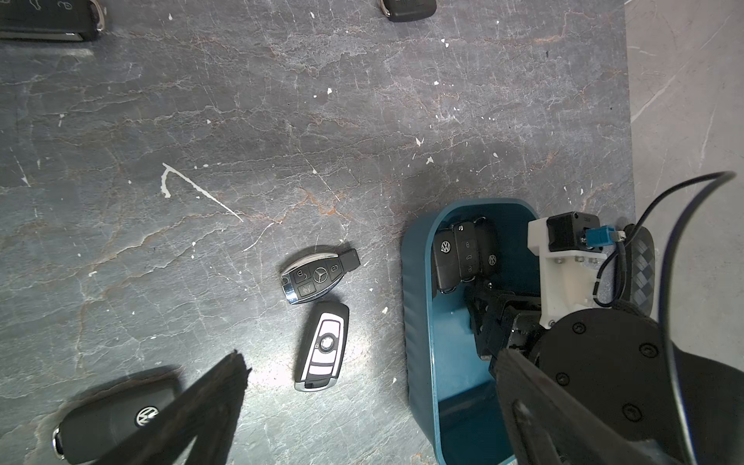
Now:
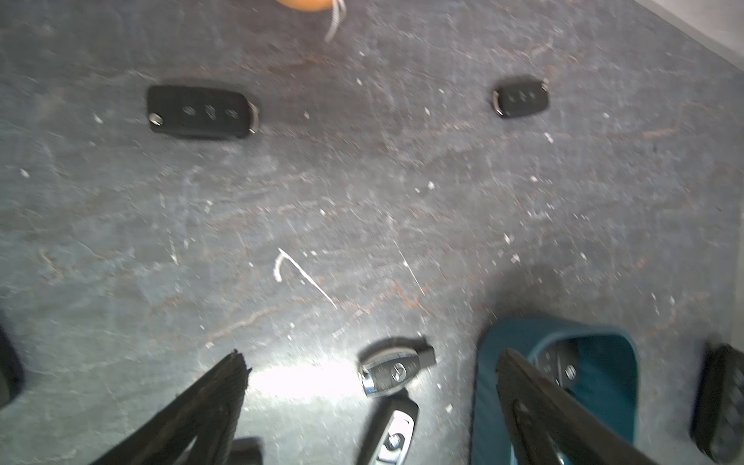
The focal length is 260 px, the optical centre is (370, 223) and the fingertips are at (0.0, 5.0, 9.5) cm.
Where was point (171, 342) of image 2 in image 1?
[40, 275]
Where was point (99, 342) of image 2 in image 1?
out of view
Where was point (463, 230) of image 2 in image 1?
[371, 135]
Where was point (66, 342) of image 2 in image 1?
out of view
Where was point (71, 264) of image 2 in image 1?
out of view
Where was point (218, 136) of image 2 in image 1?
[56, 39]
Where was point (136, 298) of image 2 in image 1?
out of view
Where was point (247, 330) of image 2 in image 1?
[138, 253]
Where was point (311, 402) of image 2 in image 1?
[230, 321]
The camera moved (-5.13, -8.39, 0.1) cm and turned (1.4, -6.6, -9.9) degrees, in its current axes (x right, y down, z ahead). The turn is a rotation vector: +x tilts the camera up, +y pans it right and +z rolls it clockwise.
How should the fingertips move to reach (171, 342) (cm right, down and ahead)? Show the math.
Match in image 1: (40, 275)
Lens distortion: small
Without the rotation = (40, 275) rotated by (-1.4, 6.6, 9.9) degrees = (104, 226)
Parallax in y = 226 - 342 = -116 px
Pixels from centre = 226 - 223 = 3 px
Depth = (focal length * move down - pixels from centre * move ahead) / parallax = (260 * (-8.39) - 3 * 0.1) / (-116) = (-2181.4 - 0.3) / (-116) = -2181.7 / (-116) = 18.8 cm
Right of the camera: about -14.4 cm
Down from the camera: about 8.1 cm
From the fingertips = (right, down, depth) - fingertips = (-14.4, 8.1, 18.8) - (0.0, 5.0, 9.5) = (-14.4, 3.1, 9.3) cm
Between the fingers? no
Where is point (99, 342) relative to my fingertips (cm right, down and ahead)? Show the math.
Match in image 1: out of view, so can't triangulate
Estimated depth: about 18.3 cm
Right of the camera: about -19.1 cm
Down from the camera: about 7.9 cm
From the fingertips = (right, down, depth) - fingertips = (-19.1, 7.9, 18.3) - (0.0, 5.0, 9.5) = (-19.1, 2.9, 8.8) cm
Between the fingers? no
